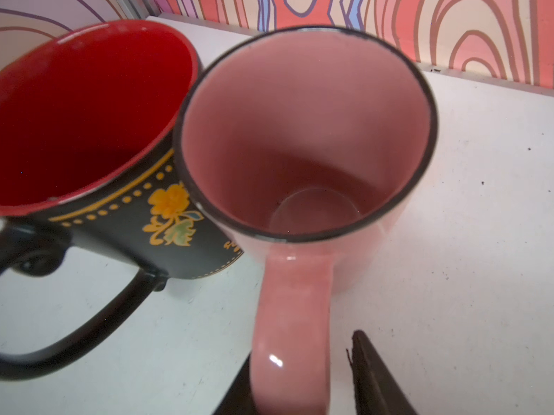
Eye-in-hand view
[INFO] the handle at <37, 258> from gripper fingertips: 113 mm
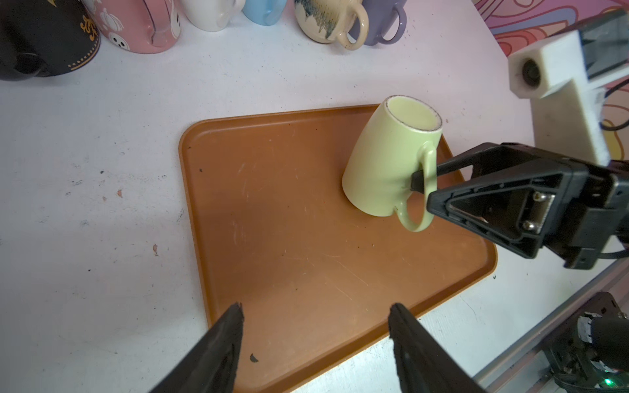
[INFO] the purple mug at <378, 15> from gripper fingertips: 416 mm
